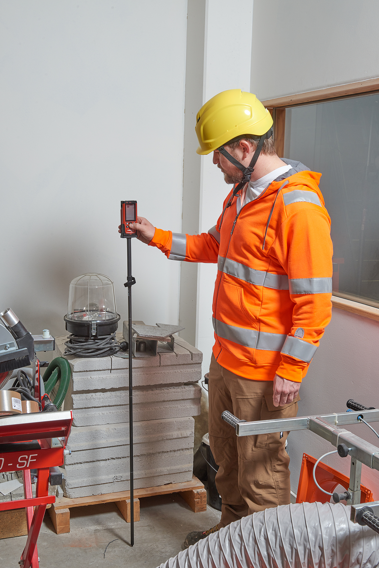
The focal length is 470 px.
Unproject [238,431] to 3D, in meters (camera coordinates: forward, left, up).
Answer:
(1.14, -0.12, -0.36)

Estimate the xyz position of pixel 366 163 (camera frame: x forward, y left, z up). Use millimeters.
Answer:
(2111, -801, 546)

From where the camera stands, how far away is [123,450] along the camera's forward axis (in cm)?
242

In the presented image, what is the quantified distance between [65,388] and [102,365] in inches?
13.6

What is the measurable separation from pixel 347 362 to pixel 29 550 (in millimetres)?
1487

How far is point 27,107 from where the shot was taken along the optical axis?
2.70m

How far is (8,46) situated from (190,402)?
2.22 m

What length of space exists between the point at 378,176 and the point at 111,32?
1.84 meters

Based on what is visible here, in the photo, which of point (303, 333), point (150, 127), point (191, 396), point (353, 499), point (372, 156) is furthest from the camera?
point (150, 127)

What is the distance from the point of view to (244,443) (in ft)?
6.04

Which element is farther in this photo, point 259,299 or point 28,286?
point 28,286

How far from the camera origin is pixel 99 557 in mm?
2168

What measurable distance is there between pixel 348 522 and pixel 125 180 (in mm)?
2335

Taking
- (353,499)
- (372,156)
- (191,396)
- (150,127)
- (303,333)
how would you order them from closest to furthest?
1. (353,499)
2. (303,333)
3. (372,156)
4. (191,396)
5. (150,127)

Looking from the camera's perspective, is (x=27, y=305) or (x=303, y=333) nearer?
(x=303, y=333)

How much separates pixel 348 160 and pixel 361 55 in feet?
1.51

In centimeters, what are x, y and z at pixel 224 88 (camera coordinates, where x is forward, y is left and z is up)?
(292, -22, 122)

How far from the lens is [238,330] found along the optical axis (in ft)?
5.98

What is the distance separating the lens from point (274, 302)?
1.77 m

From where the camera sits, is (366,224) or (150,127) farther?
(150,127)

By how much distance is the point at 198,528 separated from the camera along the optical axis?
239 centimetres

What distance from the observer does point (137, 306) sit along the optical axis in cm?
317

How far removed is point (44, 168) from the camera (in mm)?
2785
